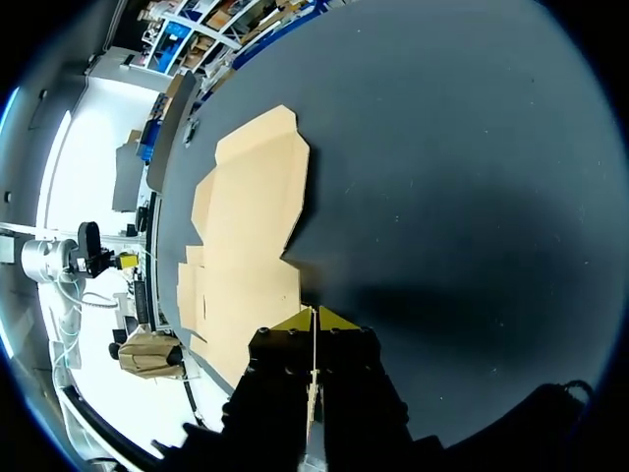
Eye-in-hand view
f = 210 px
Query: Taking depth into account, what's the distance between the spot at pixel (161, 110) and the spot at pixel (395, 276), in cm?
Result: 362.4 cm.
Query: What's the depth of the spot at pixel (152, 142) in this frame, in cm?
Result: 143.8 cm.
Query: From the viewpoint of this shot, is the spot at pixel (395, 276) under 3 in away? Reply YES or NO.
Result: NO.
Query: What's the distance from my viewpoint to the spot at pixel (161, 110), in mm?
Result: 2027 mm.
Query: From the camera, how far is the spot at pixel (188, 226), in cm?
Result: 38.2 cm.
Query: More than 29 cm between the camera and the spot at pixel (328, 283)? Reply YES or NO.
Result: NO.
